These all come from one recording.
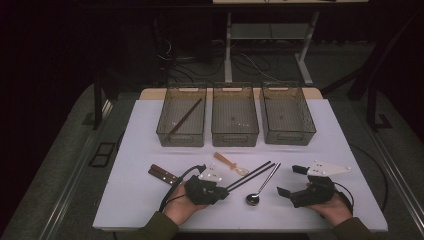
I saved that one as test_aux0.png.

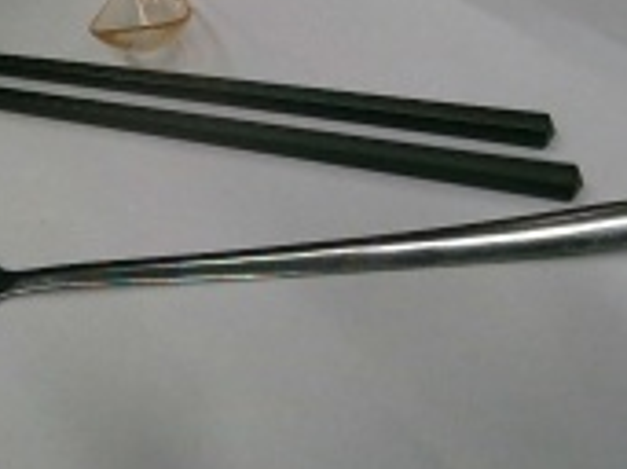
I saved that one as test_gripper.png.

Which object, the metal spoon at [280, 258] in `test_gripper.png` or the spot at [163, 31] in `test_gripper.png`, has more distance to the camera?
The spot at [163, 31] in `test_gripper.png`, it's more distant.
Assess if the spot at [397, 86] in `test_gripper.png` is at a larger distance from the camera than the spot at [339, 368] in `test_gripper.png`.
Yes.
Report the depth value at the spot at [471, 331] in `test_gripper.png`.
About 15.4 cm from the camera.
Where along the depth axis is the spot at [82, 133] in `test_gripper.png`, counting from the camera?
19.0 cm from the camera.
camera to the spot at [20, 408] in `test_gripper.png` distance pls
The depth is 14.8 cm.
